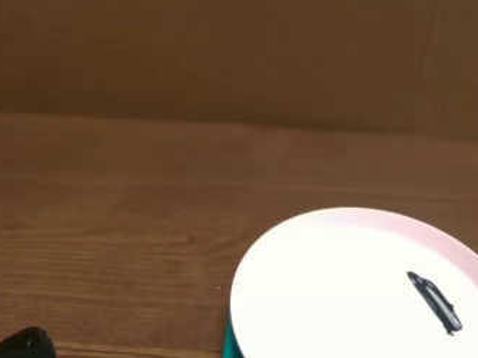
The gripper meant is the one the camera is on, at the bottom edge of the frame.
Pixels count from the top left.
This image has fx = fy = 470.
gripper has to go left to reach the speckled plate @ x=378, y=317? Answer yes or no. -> no
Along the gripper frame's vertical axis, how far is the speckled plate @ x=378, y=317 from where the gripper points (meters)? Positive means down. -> 0.144
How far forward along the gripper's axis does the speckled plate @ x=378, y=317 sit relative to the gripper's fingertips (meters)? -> 0.174
